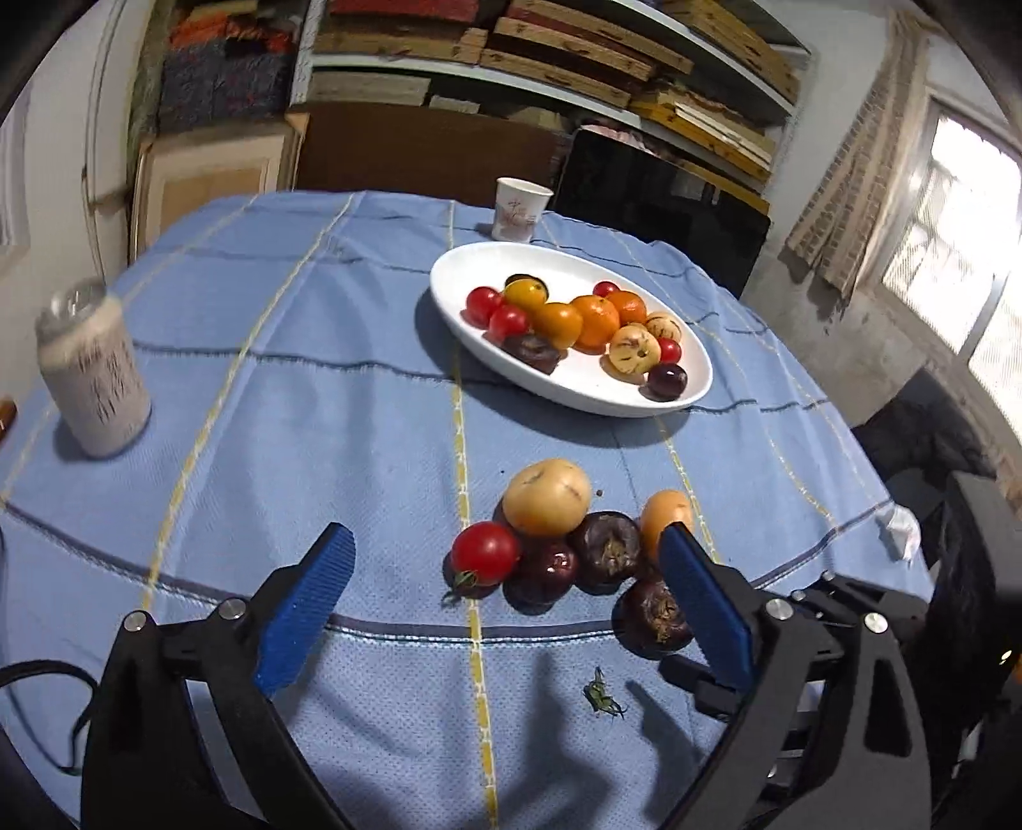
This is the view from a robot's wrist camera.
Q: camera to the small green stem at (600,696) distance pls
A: In this image, the depth of the small green stem at (600,696) is roughly 0.140 meters.
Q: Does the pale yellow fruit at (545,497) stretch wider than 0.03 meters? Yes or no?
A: Yes
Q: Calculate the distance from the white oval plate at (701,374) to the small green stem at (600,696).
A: A string stretched from the white oval plate at (701,374) to the small green stem at (600,696) would measure 0.265 meters.
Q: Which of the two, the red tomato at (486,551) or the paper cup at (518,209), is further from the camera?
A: Between the red tomato at (486,551) and the paper cup at (518,209), the greater distance from the camera belongs to the paper cup.
